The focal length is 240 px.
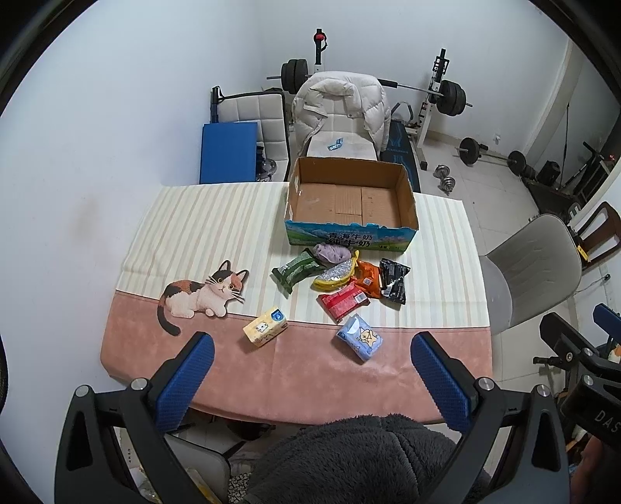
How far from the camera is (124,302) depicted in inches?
20.74

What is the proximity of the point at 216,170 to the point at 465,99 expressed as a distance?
177.4cm

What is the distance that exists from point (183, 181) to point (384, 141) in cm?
124.5

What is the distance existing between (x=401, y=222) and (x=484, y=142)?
7.424 ft

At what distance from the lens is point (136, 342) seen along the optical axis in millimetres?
473

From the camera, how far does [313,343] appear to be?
0.492 m

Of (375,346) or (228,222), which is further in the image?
(228,222)

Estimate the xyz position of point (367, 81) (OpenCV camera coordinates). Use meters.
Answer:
(0.300, -0.998, 1.056)

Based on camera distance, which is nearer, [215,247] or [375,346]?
[375,346]

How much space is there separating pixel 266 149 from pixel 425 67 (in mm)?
1558

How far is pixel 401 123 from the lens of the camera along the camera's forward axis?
1.753m

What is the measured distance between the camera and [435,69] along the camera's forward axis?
119.1 centimetres

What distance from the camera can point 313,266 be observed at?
21.69 inches

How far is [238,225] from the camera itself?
26.05 inches

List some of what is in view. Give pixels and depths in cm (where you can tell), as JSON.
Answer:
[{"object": "open empty cardboard box", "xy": [408, 193], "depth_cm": 59.0}, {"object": "table", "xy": [310, 372], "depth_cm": 46.1}, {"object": "grey chair", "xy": [532, 271]}, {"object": "yellow tissue pack", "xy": [266, 325], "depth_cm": 45.6}, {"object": "blue tissue pack", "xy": [358, 336], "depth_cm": 46.7}, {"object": "white jacket", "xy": [374, 103], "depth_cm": 113.1}]

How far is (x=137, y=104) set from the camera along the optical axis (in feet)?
1.565

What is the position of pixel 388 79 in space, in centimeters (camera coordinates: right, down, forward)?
(63.3, -151.6, 153.7)

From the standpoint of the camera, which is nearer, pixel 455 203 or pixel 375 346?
pixel 375 346
